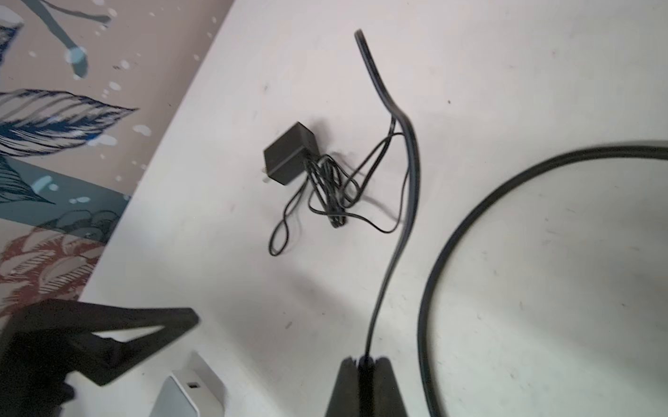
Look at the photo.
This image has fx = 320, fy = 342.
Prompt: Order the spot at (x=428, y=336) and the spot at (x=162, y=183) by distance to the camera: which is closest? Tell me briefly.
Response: The spot at (x=428, y=336), I think.

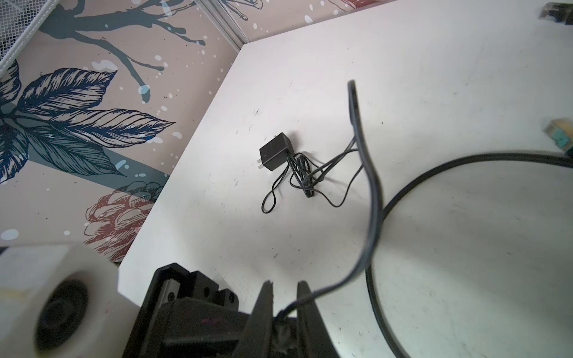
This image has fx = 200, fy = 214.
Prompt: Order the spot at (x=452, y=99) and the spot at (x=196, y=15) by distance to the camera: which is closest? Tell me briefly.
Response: The spot at (x=452, y=99), I think.

